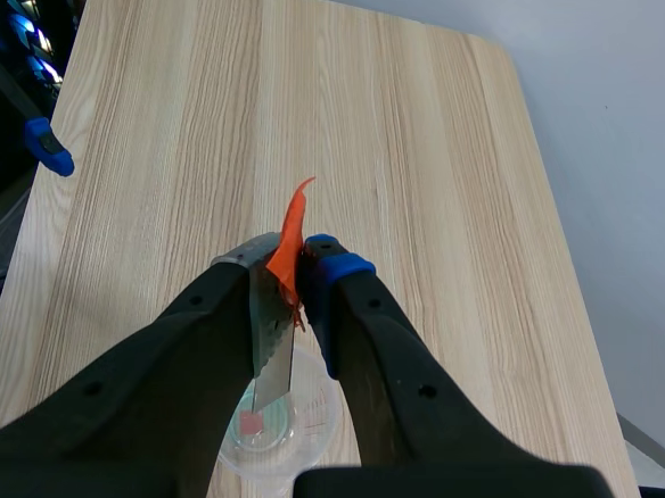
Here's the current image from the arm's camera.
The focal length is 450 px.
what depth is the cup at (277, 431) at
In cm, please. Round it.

about 38 cm

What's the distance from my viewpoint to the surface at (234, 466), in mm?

about 362 mm

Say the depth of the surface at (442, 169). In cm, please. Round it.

about 57 cm

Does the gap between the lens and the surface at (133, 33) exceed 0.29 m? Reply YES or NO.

YES

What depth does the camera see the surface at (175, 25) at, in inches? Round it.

about 22 in

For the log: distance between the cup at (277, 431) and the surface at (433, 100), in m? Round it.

about 0.47 m

